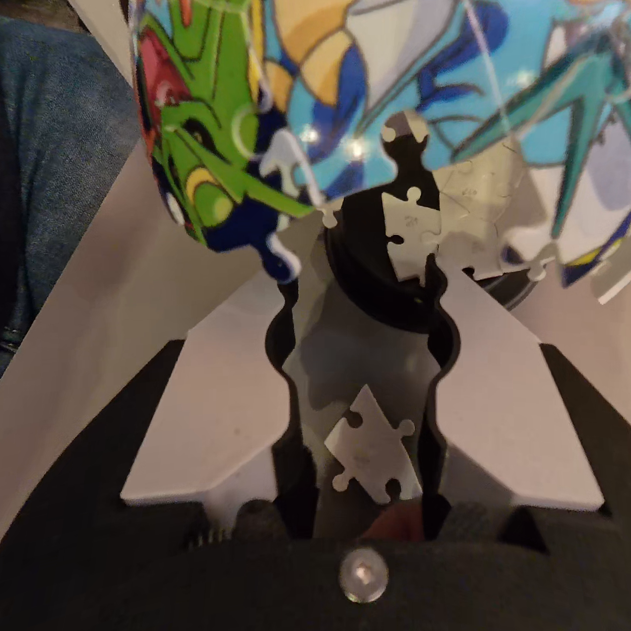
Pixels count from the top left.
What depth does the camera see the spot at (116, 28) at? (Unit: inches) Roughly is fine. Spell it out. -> three inches
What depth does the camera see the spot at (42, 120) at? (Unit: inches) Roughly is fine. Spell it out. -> ten inches
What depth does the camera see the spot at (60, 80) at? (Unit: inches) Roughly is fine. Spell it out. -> ten inches
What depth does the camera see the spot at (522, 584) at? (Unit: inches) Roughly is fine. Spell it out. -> two inches
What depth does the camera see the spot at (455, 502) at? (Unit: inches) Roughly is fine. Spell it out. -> three inches
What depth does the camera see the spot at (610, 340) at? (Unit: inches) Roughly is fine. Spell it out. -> five inches
